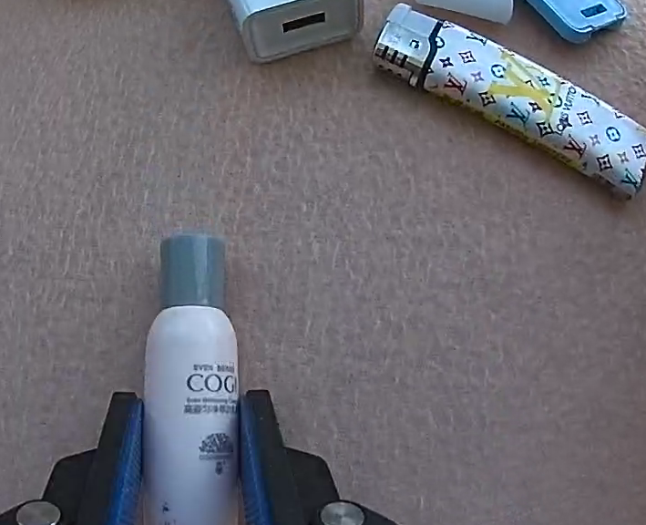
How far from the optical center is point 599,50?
0.153 m

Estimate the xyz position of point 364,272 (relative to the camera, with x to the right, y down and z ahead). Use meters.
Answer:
(0.010, 0.003, 0.136)

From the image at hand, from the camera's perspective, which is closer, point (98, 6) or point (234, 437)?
point (234, 437)

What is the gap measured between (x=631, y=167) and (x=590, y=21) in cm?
4.9

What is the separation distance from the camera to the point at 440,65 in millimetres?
140

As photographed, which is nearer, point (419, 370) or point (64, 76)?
point (419, 370)

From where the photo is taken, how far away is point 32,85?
0.510ft

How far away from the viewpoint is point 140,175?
0.145 metres

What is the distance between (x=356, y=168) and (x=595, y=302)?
0.233 ft

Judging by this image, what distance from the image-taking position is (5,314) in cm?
13.4

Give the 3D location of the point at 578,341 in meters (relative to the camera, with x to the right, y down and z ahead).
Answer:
(0.065, 0.019, 0.130)

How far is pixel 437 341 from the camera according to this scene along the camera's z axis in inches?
5.14

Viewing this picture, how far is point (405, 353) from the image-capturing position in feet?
0.427

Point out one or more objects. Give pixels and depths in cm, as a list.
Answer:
- grey cap (192,272): 12.0 cm

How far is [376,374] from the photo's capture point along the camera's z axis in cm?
12.9

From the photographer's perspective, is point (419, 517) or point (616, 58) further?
point (616, 58)

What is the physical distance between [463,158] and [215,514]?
0.342ft

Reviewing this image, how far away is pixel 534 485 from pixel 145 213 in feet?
0.393
